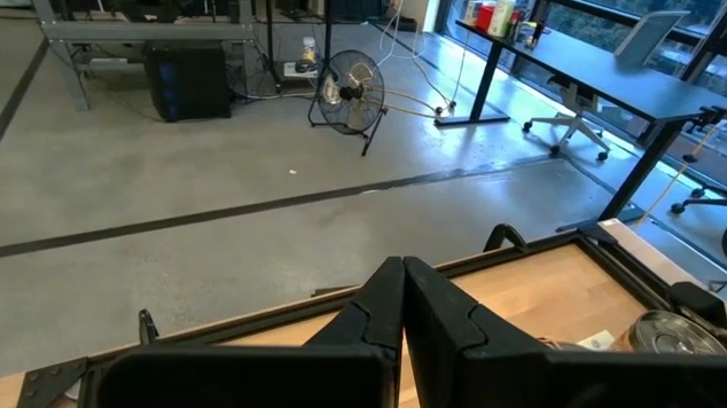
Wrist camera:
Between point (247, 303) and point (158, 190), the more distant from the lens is point (158, 190).
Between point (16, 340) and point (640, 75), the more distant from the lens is point (640, 75).
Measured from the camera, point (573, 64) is 2.18 metres away.
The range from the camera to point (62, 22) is 2.29 metres.
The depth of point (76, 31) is 2.30 metres.
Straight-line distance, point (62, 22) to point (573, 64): 3.11 metres.
